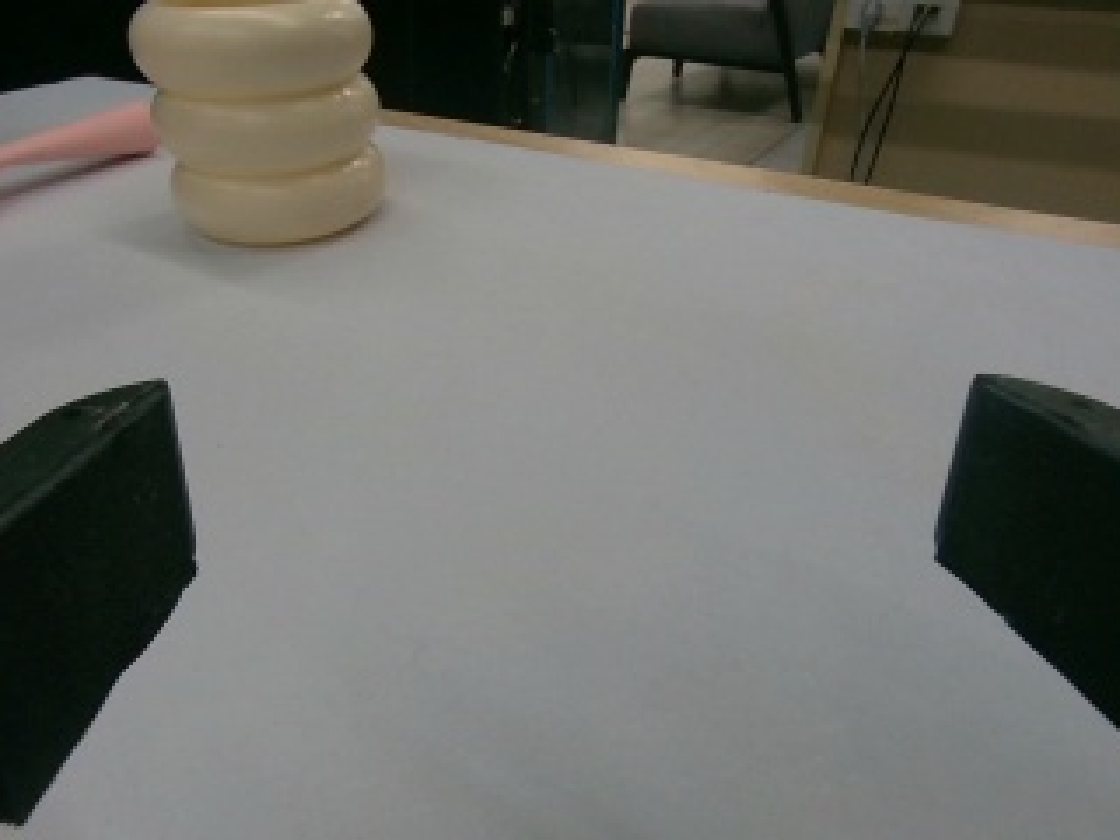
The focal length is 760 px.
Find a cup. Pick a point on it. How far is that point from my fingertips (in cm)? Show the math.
Where the fingertips would meet: pixel (570, 477), depth ≈ 11.2 cm
Cup: pixel (260, 113), depth ≈ 32.2 cm
Forward = object depth − fingertip depth = 32.2 − 11.2 = 21.0 cm
Right of the fingertips ≈ -11.5 cm
Down from the fingertips ≈ -13.9 cm
Straight-line distance = √(forward² + right² + down²) = √(21.0² + (-11.5)² + (-13.9)²) = 27.7 cm
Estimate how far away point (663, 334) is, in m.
0.28
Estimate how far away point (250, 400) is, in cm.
25.3
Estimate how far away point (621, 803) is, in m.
0.14
